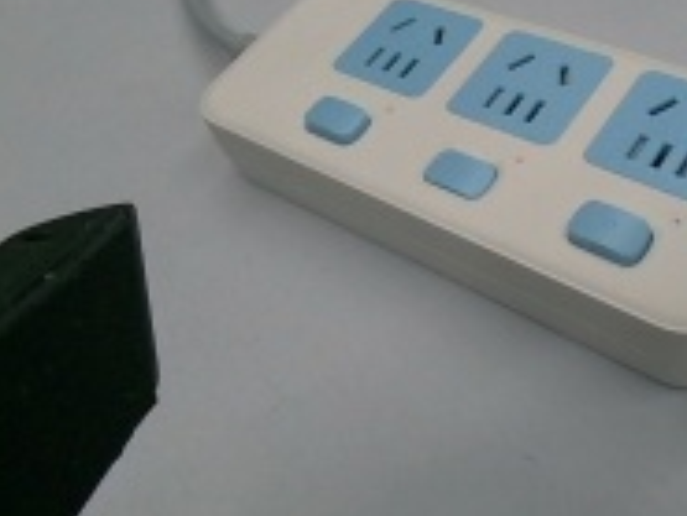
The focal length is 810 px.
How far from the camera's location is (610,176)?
0.18 m

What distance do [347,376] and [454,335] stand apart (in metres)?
0.03

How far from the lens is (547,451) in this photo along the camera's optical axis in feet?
0.60

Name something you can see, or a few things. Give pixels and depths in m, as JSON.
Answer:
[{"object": "power strip", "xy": [525, 161], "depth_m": 0.193}]

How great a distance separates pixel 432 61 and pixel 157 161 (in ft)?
0.35

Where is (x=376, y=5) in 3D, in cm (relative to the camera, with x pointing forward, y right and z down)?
(24.7, 1.1, -7.8)

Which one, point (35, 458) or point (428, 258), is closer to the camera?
point (35, 458)

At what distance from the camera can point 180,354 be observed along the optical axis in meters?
0.23

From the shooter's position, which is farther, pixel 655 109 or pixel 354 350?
pixel 354 350

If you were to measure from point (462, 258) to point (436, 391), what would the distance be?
0.111 feet

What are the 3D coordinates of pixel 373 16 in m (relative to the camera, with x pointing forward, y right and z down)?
(0.245, 0.010, -0.074)

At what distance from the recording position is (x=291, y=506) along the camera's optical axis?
19.7cm

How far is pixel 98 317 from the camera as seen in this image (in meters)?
0.09

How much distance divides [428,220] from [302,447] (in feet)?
0.21

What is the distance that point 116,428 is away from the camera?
0.09m

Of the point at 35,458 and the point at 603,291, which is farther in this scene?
the point at 603,291

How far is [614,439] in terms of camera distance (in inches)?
7.00

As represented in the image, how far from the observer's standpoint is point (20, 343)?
0.248 feet
